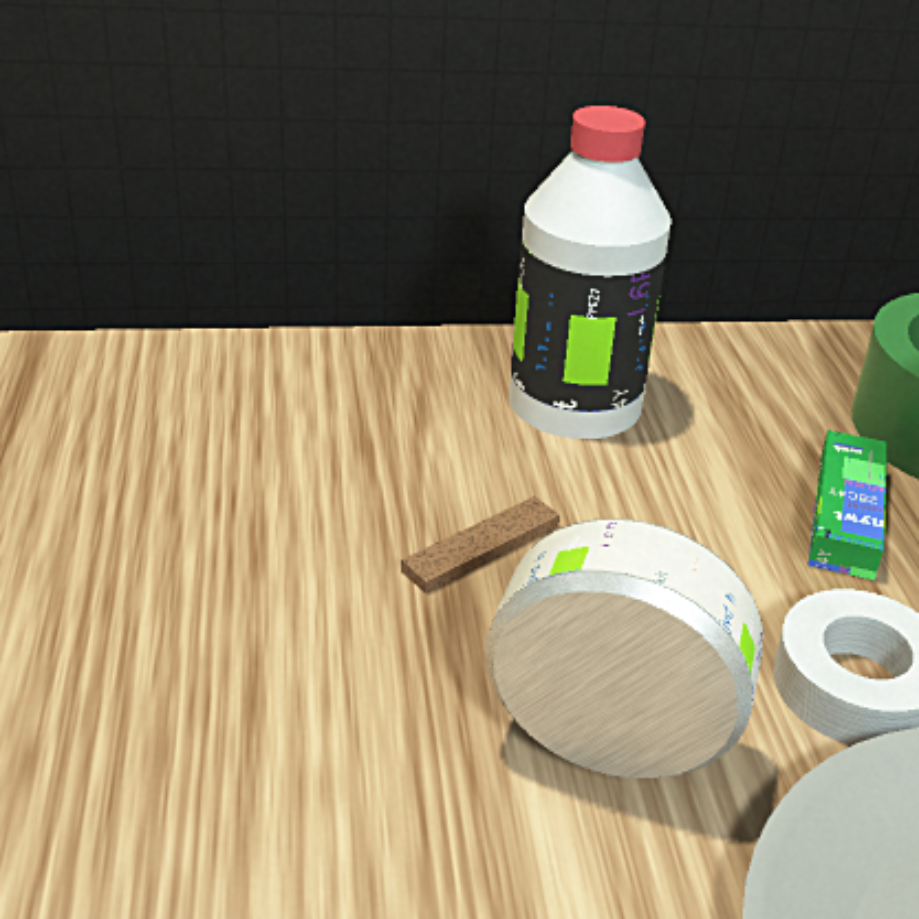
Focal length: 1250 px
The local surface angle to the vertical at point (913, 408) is 0°.
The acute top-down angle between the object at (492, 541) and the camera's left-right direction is 39°.
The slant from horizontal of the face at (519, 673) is 90°.
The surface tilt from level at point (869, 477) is 0°.
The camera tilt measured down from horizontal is 36°.
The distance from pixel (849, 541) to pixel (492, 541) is 5.6 inches.
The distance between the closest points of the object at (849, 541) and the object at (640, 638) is 4.1 inches.
